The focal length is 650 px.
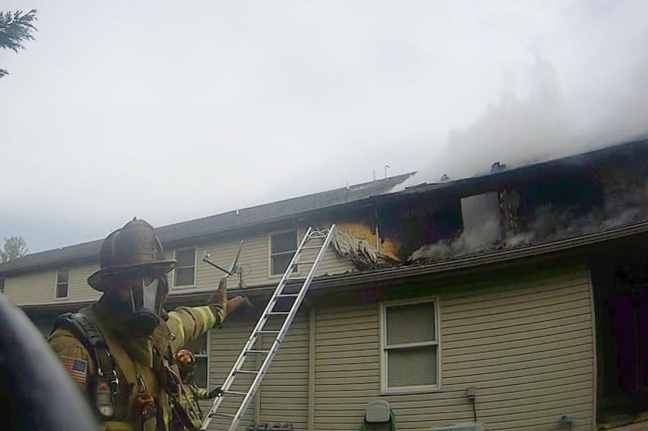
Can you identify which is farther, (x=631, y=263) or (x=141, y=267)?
(x=631, y=263)

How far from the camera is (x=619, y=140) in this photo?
32.3 feet

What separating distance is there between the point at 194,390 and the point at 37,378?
296 centimetres

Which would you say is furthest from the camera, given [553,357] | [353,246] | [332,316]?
[353,246]

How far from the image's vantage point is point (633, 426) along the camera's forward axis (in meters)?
5.96

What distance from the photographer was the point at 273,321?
8.05m

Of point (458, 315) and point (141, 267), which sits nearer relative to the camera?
point (141, 267)

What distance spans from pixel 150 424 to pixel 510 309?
4693 mm

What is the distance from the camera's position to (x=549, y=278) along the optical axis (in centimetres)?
655

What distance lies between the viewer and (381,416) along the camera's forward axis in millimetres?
7172

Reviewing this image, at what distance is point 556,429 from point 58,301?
12.5 m

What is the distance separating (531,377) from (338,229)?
14.9ft

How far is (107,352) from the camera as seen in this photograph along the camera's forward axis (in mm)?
2721

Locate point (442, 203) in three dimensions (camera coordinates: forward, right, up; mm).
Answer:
(10219, 1864, 181)

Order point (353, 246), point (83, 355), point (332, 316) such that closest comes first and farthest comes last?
point (83, 355), point (332, 316), point (353, 246)

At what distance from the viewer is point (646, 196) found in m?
8.98

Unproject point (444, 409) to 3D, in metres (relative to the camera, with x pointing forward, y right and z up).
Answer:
(6.82, 1.27, -2.03)

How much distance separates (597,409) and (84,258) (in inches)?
467

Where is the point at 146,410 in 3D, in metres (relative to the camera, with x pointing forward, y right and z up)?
(2.83, -0.77, -0.85)

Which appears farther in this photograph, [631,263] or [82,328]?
[631,263]

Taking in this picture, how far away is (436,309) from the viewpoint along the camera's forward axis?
7051mm

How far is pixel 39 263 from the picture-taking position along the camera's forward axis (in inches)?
658

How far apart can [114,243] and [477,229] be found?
755 centimetres
